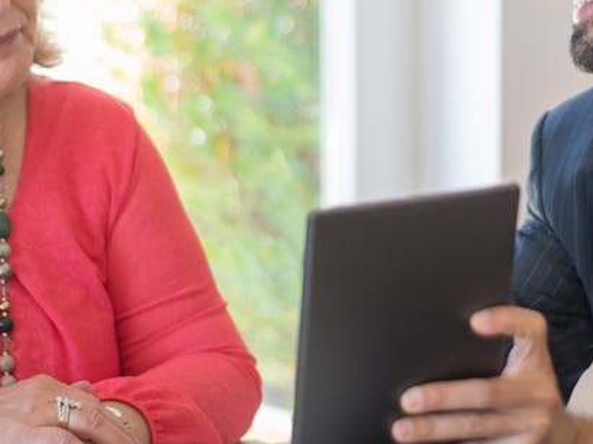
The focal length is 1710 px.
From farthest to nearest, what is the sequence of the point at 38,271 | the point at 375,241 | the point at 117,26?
the point at 117,26, the point at 38,271, the point at 375,241

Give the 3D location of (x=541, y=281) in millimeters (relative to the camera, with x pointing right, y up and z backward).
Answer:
(288, -71, -2001)

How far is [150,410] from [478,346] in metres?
0.52

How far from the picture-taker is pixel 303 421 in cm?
127

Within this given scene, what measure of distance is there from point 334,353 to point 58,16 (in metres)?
1.63

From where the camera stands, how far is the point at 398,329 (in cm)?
130

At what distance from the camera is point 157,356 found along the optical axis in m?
2.00

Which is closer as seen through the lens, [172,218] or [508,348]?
[508,348]

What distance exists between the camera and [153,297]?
79.5 inches

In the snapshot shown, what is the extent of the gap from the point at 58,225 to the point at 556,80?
1.23 meters

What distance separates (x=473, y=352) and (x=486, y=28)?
165 centimetres

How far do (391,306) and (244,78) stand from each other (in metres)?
1.80

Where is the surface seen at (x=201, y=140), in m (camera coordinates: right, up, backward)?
(-0.17, 0.14, -3.01)

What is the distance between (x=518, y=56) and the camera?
2.93 m

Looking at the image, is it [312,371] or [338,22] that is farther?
[338,22]

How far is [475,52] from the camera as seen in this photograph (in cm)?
298

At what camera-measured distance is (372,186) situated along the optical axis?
3085mm

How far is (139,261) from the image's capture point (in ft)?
6.64

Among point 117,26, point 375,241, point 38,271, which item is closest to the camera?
point 375,241

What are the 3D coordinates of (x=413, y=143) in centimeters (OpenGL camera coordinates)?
(21, 14, -312)

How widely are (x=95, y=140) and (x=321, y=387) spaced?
87 centimetres

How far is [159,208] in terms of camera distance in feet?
6.76

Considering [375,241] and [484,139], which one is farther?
[484,139]
